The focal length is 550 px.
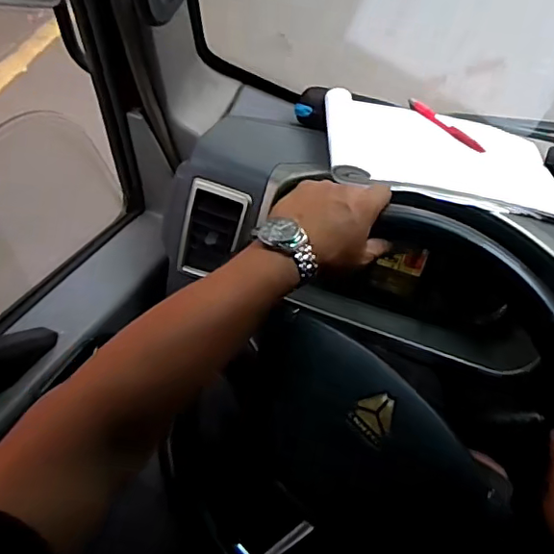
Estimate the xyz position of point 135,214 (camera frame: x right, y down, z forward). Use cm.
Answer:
(-22.6, -9.9, 87.7)

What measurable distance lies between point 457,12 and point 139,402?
0.763 meters

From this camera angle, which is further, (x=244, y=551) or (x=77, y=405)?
(x=244, y=551)

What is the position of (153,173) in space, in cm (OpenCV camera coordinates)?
(-18.5, -15.5, 82.6)

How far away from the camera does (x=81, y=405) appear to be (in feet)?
1.220

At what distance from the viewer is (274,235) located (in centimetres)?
50.0

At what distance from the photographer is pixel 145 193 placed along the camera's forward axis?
34.00 inches

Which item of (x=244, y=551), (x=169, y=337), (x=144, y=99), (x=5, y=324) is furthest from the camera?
(x=144, y=99)

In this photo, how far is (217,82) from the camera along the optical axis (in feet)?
2.662

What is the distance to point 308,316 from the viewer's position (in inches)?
21.53

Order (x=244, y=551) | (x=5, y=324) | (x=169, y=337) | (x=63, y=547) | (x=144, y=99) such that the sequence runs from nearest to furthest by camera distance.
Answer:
(x=63, y=547) < (x=169, y=337) < (x=244, y=551) < (x=5, y=324) < (x=144, y=99)

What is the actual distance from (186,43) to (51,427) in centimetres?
57.8

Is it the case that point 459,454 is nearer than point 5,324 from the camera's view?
Yes

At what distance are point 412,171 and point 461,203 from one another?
104 millimetres

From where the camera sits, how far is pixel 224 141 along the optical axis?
0.706m

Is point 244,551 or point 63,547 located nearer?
point 63,547

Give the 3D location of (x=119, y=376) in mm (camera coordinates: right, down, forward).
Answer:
(-110, 70, 387)

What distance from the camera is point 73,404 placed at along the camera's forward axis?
0.369 m

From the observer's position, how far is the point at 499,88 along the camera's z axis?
796mm

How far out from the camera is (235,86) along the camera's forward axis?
833mm

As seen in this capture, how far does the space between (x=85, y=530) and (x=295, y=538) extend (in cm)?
21.5

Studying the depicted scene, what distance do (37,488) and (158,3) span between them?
1.431 ft

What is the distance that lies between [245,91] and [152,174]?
19.1 centimetres
